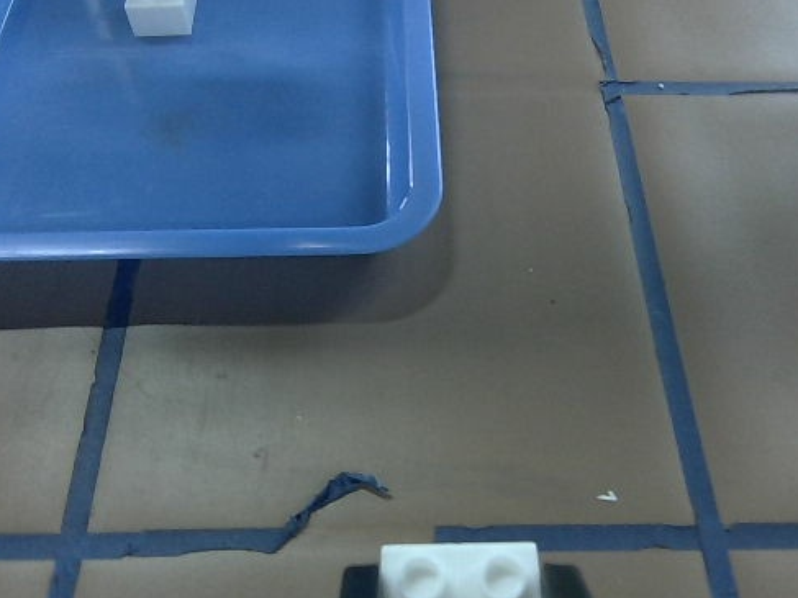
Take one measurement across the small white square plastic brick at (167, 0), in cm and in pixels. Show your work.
True span ≈ 3.7 cm
Edges: (126, 0), (195, 0)
Span in the image = 195 − 126 = 69 px
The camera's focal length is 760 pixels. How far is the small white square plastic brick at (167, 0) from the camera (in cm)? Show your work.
Depth = focal length × true span ÷ span in the image = 760 × 3.7 ÷ 69 = 40.8 cm
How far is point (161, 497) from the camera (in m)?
0.293
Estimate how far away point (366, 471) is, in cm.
29.8
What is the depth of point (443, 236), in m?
0.357
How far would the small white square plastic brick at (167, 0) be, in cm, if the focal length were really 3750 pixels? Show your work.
Depth = focal length × true span ÷ span in the image = 3750 × 3.7 ÷ 69 = 201.1 cm
